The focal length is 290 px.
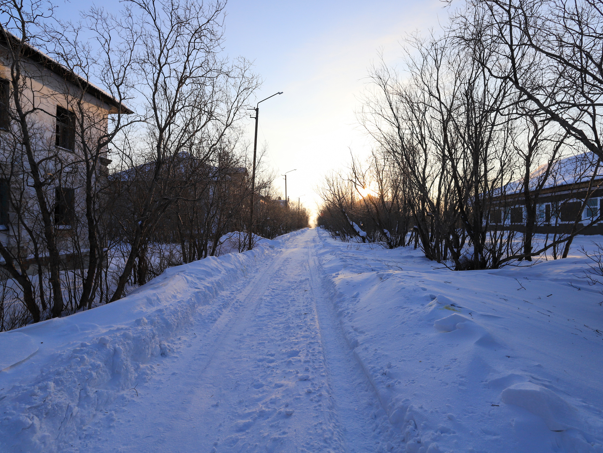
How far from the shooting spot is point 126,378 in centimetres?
342

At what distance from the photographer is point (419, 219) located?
1396cm

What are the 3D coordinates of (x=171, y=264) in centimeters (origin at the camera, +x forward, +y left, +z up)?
(1082, 488, -140)

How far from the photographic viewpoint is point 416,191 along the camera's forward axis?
1341cm

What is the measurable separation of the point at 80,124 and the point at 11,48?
1.45m

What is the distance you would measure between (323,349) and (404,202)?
14.1 m

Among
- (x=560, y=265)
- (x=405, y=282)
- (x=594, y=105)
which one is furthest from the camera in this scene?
(x=560, y=265)

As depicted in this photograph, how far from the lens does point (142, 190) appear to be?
313 inches

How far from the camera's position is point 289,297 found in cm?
739

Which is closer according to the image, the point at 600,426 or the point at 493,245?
the point at 600,426

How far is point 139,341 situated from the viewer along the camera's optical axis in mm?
3982

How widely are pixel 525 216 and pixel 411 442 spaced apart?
11.8 meters

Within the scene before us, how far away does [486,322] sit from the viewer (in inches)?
162

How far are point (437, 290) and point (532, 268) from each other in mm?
3994

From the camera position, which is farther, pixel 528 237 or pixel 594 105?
pixel 528 237

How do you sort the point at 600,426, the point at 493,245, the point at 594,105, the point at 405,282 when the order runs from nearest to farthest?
the point at 600,426, the point at 594,105, the point at 405,282, the point at 493,245

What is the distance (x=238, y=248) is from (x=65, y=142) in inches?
409

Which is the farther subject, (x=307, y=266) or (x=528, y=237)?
(x=307, y=266)

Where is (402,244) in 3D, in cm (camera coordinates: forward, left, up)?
(1899, -647, -118)

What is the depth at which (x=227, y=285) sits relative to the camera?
335 inches

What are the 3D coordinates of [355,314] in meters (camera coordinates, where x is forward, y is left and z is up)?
(5.62, -1.03, -1.69)

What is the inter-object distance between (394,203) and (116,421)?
18919 millimetres

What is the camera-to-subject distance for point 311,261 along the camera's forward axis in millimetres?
14358
